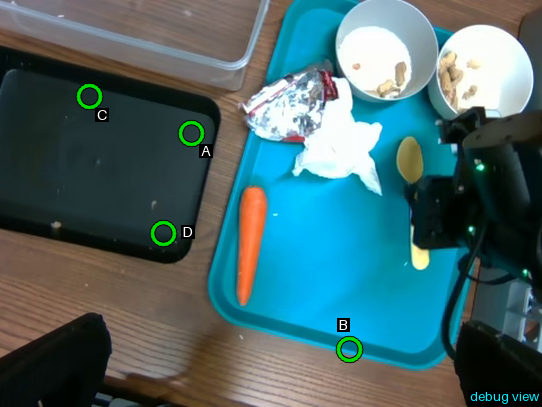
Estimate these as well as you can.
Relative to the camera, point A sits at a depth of 17.2 inches.
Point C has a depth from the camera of 17.0 inches.
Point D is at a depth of 16.9 inches.
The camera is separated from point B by 16.7 inches.
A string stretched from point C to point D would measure 7.1 inches.
